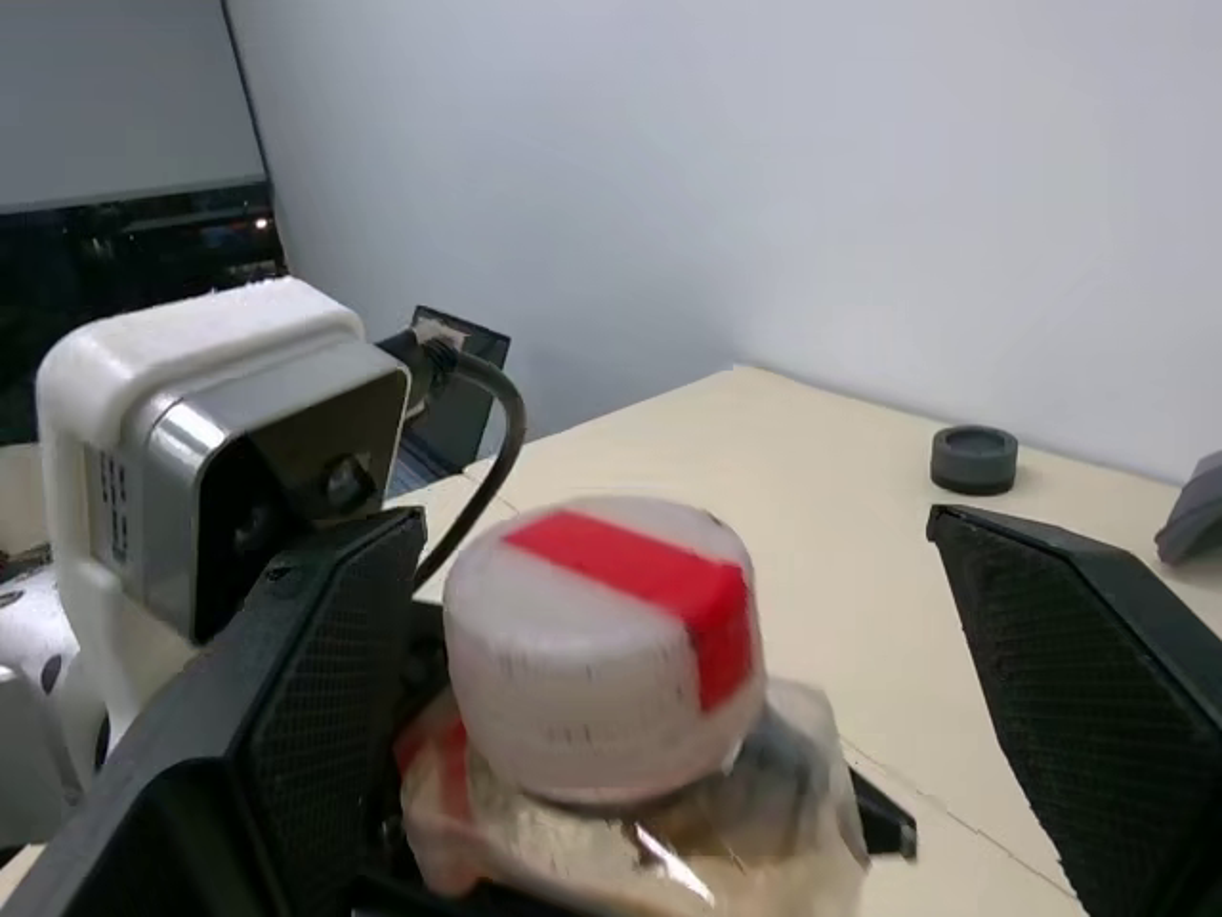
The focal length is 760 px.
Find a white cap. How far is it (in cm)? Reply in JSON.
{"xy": [604, 625], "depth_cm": 8.6}
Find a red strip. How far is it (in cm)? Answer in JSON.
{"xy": [697, 591], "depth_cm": 9.0}
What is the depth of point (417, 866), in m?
0.114
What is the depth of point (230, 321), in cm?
12.0
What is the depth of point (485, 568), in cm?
10.3
